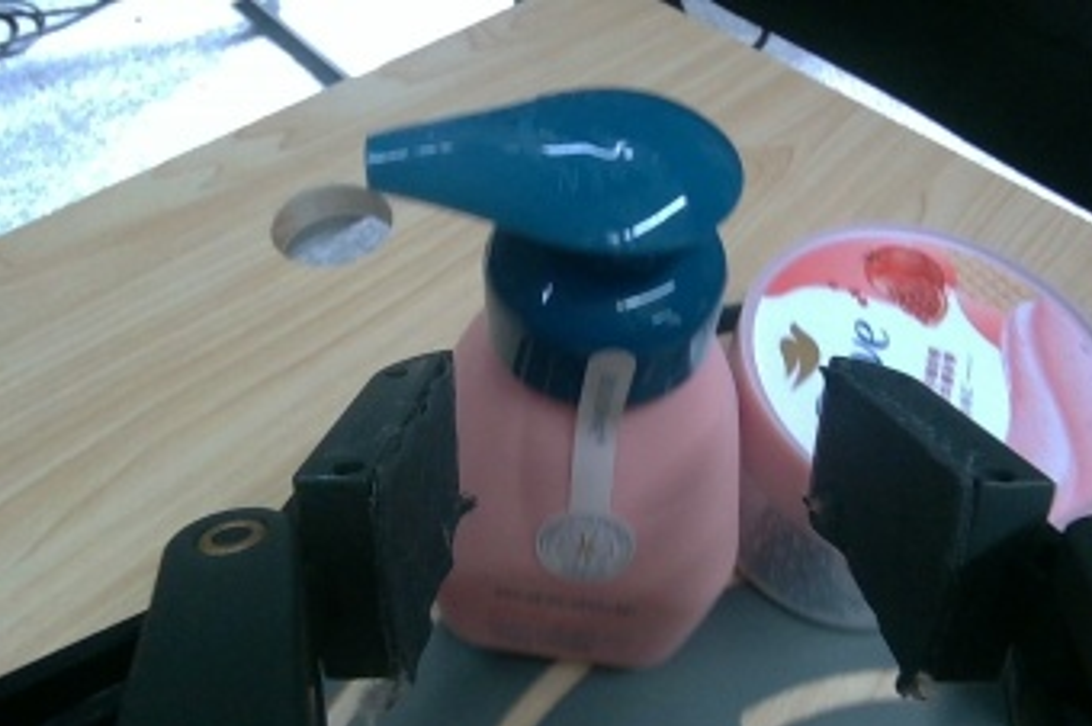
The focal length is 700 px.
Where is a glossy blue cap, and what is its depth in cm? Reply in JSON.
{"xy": [602, 175], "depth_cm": 8.9}
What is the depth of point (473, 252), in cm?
28.6
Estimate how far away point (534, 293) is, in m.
0.099
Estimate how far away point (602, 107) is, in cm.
9.4
